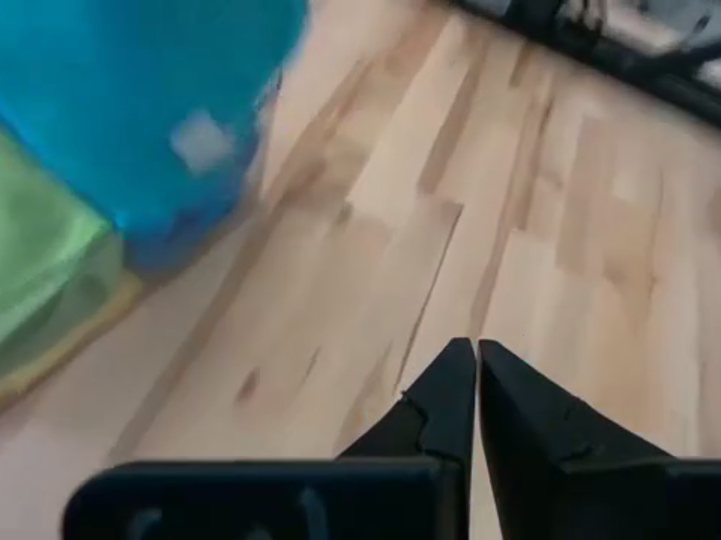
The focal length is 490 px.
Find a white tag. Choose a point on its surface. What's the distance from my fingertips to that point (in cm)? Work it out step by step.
Where the fingertips would meet: pixel (475, 359), depth ≈ 11.0 cm
White tag: pixel (205, 144), depth ≈ 24.1 cm
Ahead = object depth - fingertip depth = 24.1 - 11.0 = 13.1 cm
Right of the fingertips ≈ -12.3 cm
Down from the fingertips ≈ -8.4 cm
Distance = √(ahead² + right² + down²) = √(13.1² + (-12.3)² + (-8.4)²) = 19.8 cm
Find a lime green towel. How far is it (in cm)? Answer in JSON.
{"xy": [33, 252], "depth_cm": 22.1}
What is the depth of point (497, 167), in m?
0.436
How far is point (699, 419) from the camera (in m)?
0.359
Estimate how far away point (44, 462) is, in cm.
24.0
